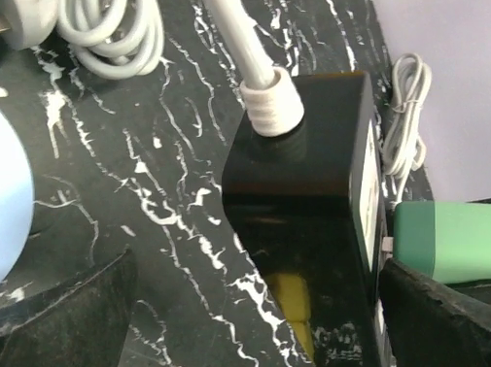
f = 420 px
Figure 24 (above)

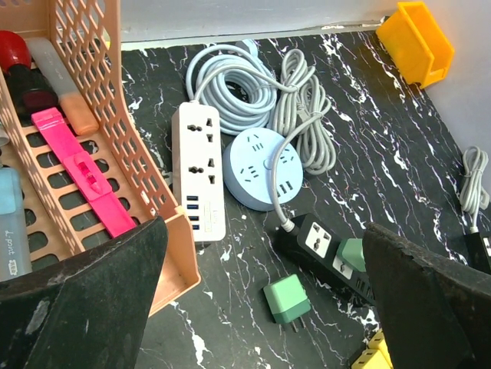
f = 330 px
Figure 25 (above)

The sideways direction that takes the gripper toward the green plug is right.
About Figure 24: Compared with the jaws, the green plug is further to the right in the image.
